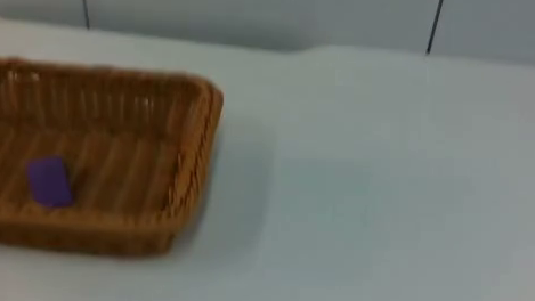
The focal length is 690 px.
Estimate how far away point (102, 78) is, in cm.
62.3
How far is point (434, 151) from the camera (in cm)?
65.3
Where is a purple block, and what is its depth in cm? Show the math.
Pixel: (48, 180)
Endpoints: (28, 188), (69, 179)
Size in pixels = √((69 − 28)² + (188 − 179)²) = 42 px
Physical size ≈ 3.3 cm
Depth = focal length × physical size ÷ size in pixels = 690 × 3.3 ÷ 42 = 54.2 cm
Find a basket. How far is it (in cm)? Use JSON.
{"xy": [188, 165], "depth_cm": 54.0}
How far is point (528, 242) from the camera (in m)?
0.565
